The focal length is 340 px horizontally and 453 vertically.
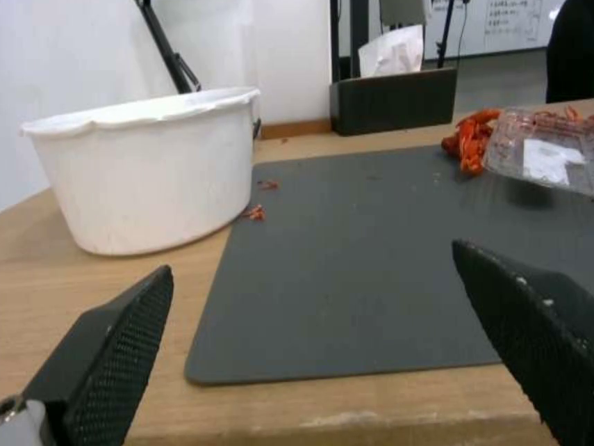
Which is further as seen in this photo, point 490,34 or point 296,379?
point 490,34

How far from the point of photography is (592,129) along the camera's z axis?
402 mm

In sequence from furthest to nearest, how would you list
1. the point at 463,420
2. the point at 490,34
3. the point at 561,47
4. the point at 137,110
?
the point at 490,34
the point at 561,47
the point at 137,110
the point at 463,420

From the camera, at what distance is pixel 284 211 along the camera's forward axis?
35.1 centimetres

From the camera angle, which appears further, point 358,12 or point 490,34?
point 490,34

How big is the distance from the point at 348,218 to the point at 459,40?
254.5cm

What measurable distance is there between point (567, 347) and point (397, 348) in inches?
4.20

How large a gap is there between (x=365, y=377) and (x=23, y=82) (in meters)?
0.892

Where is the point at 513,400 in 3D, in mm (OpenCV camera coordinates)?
(93, 57, 148)

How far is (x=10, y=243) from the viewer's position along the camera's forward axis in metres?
0.351

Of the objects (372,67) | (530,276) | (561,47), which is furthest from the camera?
(561,47)

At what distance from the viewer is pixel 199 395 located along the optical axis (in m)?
0.163

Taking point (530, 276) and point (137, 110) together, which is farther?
point (137, 110)

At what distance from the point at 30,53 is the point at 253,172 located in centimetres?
59.7

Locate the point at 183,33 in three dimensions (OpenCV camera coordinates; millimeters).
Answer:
(-239, -299, 711)

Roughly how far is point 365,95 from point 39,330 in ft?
1.865

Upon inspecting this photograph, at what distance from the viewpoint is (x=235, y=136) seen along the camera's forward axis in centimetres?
31.1

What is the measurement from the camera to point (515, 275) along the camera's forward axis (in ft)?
0.309

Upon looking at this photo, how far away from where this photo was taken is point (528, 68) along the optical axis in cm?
265.5

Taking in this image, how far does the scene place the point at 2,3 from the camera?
68.0 centimetres

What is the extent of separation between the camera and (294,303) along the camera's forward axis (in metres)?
0.218

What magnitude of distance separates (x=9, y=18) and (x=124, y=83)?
0.249m

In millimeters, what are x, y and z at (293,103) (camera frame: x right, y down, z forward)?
(-8, -187, 716)
